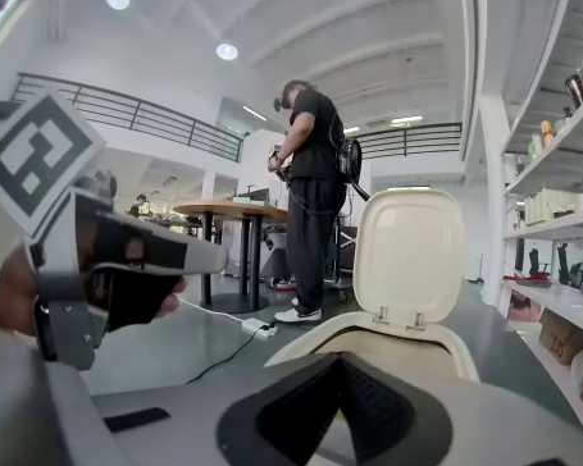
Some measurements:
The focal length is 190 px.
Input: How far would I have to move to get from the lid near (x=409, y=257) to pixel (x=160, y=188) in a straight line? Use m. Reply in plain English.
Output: approx 8.36 meters
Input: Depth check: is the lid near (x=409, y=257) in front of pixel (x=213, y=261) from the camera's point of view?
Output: No
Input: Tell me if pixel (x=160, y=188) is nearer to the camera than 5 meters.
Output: No
